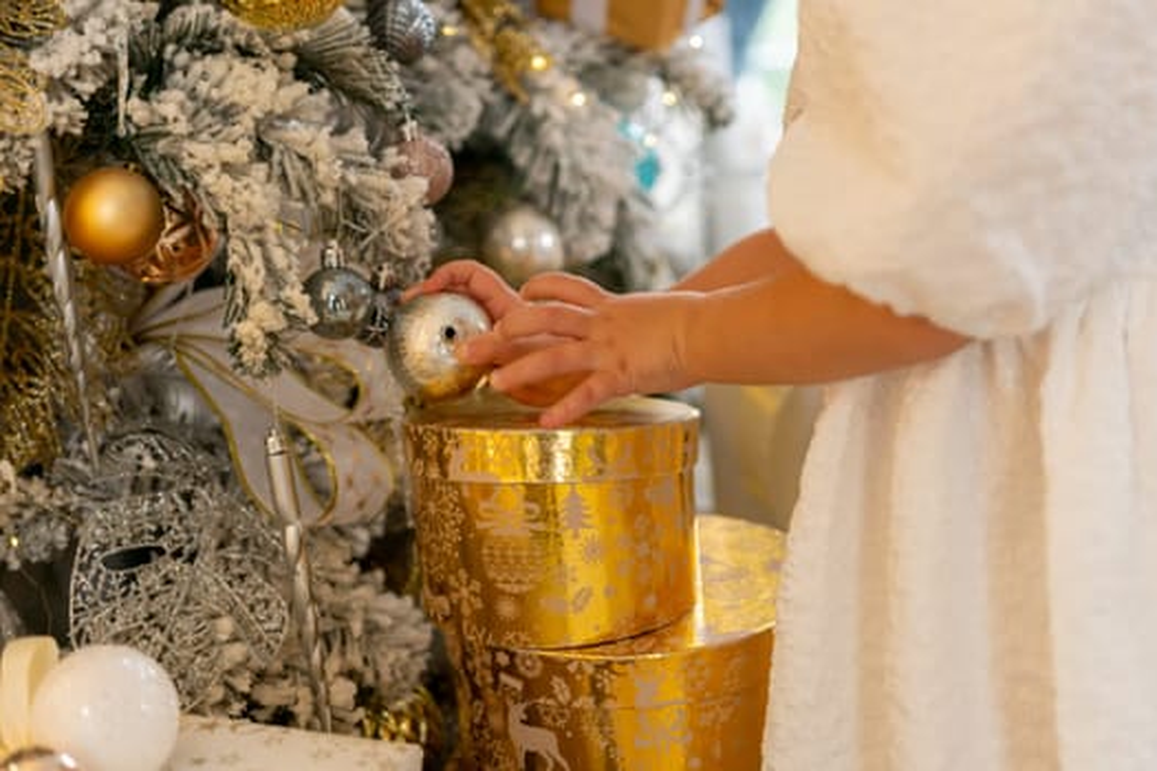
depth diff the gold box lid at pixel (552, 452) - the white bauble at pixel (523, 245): -0.367 metres
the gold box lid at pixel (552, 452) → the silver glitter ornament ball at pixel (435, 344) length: 0.092 metres
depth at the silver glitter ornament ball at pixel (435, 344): 1.085 metres
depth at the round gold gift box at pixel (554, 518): 1.070 metres
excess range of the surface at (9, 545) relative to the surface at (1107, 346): 0.175 metres
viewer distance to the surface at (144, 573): 1.094 metres
